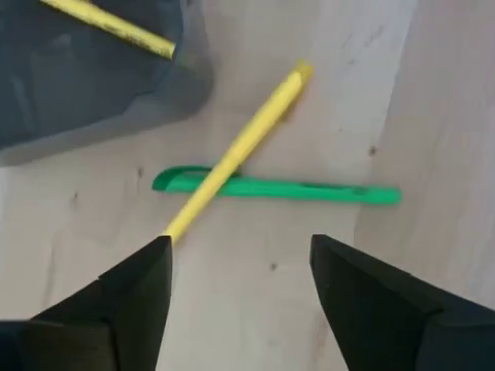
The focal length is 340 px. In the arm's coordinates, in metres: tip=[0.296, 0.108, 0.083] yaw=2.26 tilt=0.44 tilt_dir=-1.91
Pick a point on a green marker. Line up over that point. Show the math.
Green marker: at (308, 190)
Going straight down, the gripper lands at: (263, 224)
Offset right in the image ≈ 0.026 m
Offset up in the image ≈ 0.020 m
Image right, in the arm's axes = (cos(yaw), sin(yaw)) = (cos(2.26), sin(2.26)) = (-0.636, 0.772)
Image up, in the arm's axes = (-sin(yaw), cos(yaw)) = (-0.772, -0.636)
Move = offset right × image right + offset up × image up = 0.026 × (-0.636, 0.772) + 0.020 × (-0.772, -0.636) = (-0.032, 0.007) m
Target = tip + move = (0.296, 0.108) + (-0.032, 0.007) = (0.264, 0.115) m
Length of the move = √((-0.032)² + 0.007²) = 0.033 m
Lined up before moving (within 0.02 m)? 0.033 ≥ 0.02, so no
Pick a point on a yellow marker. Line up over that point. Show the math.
Yellow marker: at (235, 155)
Going straight down, the gripper lands at: (263, 224)
Offset right in the image ≈ -0.015 m
Offset up in the image ≈ 0.041 m
Image right, in the arm's axes = (cos(yaw), sin(yaw)) = (cos(2.26), sin(2.26)) = (-0.636, 0.772)
Image up, in the arm's axes = (-sin(yaw), cos(yaw)) = (-0.772, -0.636)
Move = offset right × image right + offset up × image up = -0.015 × (-0.636, 0.772) + 0.041 × (-0.772, -0.636) = (-0.022, -0.038) m
Target = tip + move = (0.296, 0.108) + (-0.022, -0.038) = (0.274, 0.070) m
Length of the move = √((-0.022)² + (-0.038)²) = 0.044 m
Lined up before moving (within 0.02 m)? 0.044 ≥ 0.02, so no
